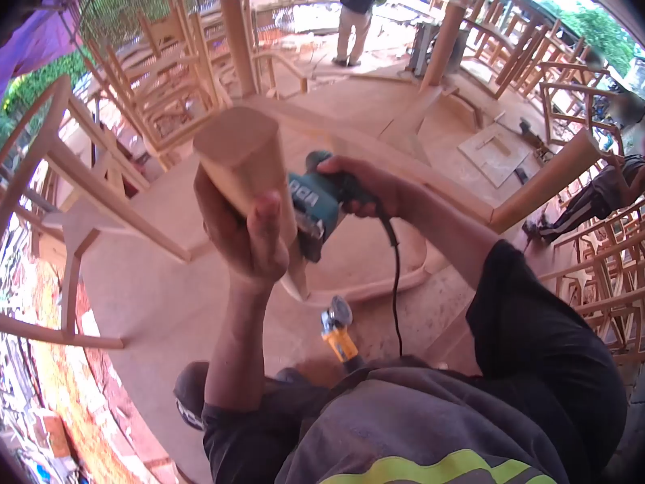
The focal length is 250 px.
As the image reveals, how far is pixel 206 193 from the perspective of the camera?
15.5 cm

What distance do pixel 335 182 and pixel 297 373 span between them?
58.5 cm

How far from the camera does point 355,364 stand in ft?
2.263

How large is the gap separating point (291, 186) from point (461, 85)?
1704 millimetres

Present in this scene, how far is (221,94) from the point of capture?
136.7 centimetres

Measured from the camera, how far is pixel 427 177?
0.453 m

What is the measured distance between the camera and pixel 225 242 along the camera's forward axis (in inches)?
6.81

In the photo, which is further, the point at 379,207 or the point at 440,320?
the point at 440,320

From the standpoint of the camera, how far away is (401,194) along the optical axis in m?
0.324

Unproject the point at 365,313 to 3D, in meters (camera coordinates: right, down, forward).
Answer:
(0.139, 0.232, 0.771)

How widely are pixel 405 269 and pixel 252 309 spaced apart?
0.692 metres

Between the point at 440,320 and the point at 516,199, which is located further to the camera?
the point at 440,320

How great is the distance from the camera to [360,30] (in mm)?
2050

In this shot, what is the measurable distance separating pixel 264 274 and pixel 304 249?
13.8cm

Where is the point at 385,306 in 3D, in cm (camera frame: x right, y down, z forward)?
(20.7, 21.5, 78.3)

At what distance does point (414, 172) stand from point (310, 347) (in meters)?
0.585

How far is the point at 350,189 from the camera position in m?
0.332

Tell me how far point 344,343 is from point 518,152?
1.399 m

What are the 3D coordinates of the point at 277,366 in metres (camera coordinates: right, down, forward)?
(-0.142, 0.391, 0.699)

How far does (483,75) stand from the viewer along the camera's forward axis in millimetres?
1310
